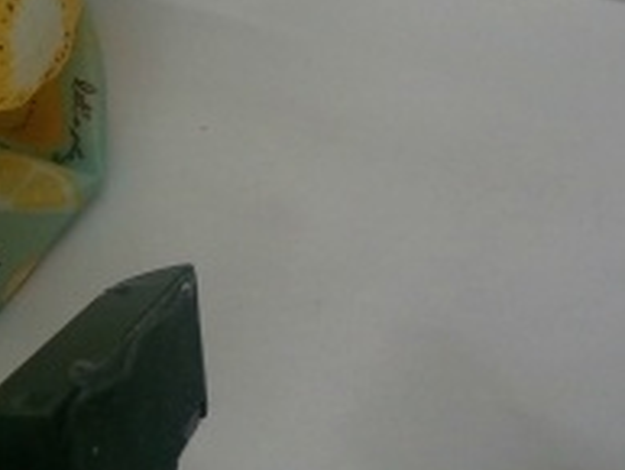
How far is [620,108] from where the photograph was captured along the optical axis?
0.166 metres

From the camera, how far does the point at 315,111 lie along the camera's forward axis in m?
0.177

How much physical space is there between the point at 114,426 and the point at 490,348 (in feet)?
0.277

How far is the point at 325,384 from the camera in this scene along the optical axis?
138 mm

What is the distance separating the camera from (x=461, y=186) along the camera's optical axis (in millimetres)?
159

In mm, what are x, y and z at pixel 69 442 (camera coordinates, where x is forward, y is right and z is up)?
(67, -22, -19)

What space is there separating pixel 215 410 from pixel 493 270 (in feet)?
0.208

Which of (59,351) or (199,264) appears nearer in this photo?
(59,351)

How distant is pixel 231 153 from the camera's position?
0.568 feet

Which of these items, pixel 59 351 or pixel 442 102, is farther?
pixel 442 102

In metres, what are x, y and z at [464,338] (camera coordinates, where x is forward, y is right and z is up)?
(0.139, 0.031, -0.021)

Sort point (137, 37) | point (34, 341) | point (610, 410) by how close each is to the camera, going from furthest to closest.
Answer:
point (137, 37), point (34, 341), point (610, 410)

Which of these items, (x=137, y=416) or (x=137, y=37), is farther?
(x=137, y=37)

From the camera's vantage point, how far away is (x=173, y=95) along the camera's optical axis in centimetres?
18.6

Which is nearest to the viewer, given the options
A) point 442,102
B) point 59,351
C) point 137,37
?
point 59,351

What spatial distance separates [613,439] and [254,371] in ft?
0.232

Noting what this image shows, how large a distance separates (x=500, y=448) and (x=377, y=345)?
3.2 cm

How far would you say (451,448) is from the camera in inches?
5.03

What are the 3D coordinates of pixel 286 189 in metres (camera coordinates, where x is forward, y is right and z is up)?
(0.165, -0.005, 0.010)

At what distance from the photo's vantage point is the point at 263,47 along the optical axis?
19.2cm

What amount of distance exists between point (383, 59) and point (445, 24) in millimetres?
21

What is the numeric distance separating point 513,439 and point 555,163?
0.220 feet

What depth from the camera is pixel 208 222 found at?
163mm
